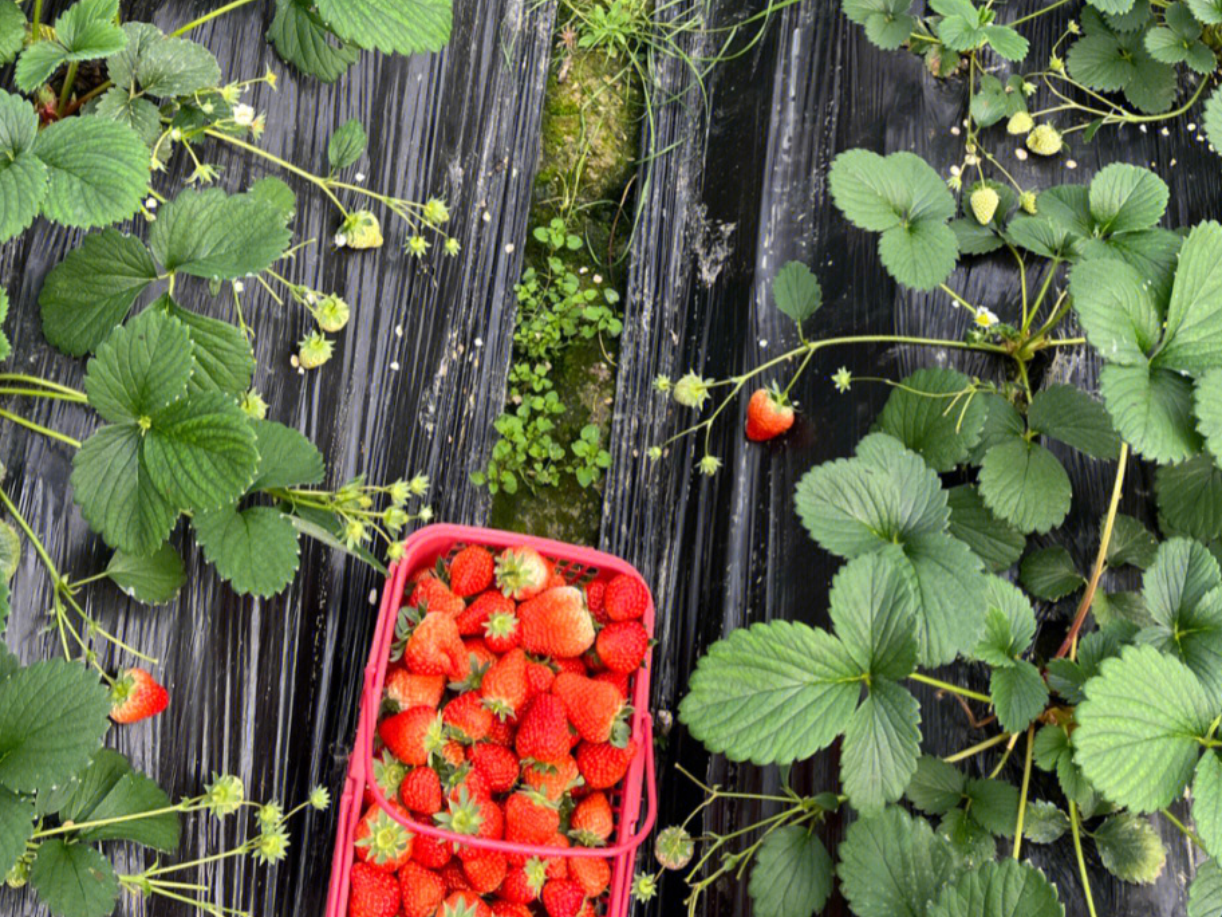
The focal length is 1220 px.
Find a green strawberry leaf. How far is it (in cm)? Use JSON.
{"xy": [1142, 728], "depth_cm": 53.4}
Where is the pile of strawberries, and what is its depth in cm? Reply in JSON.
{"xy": [500, 763], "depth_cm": 68.9}
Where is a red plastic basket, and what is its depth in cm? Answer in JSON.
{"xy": [359, 784], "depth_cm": 67.2}
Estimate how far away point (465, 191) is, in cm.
82.6
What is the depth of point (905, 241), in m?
0.665
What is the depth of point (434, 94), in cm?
80.8
